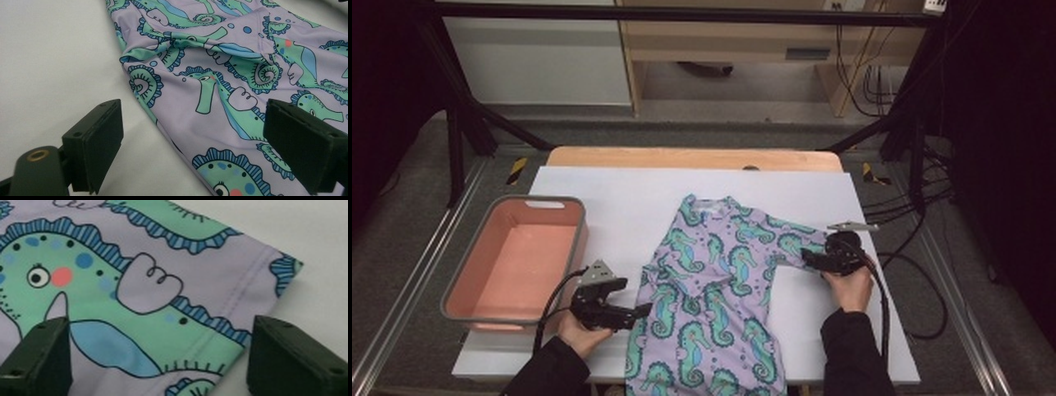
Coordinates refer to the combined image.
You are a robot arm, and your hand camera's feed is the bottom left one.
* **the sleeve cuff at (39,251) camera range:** 10.8 centimeters.
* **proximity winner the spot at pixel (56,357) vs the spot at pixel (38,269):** The spot at pixel (56,357).
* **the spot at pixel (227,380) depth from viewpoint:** 10.1 centimeters.
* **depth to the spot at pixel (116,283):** 10.4 centimeters.
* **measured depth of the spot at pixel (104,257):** 10.7 centimeters.
